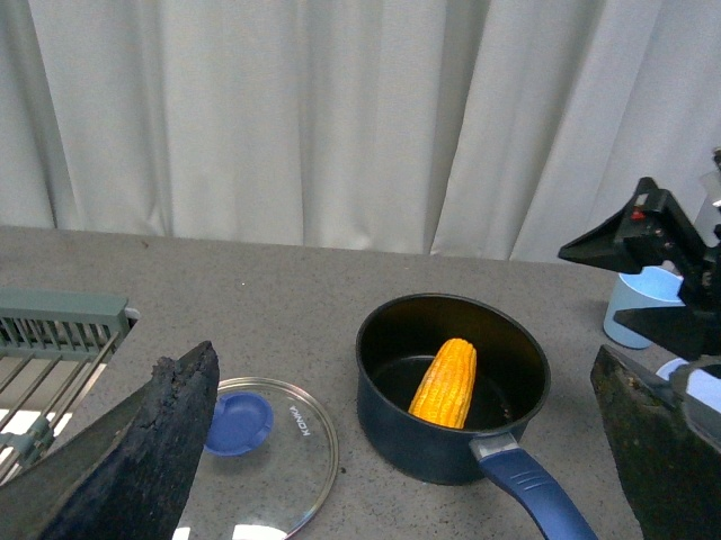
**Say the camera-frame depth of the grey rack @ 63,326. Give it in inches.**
About 22.4 in from the camera.

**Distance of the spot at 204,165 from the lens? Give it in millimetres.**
644 mm or so.

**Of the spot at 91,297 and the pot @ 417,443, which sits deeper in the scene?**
My answer is the spot at 91,297.

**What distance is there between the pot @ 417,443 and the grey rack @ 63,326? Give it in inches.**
The distance is about 18.9 in.

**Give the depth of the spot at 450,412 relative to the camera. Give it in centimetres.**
Somewhere near 38.4 cm.

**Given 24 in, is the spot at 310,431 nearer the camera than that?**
yes

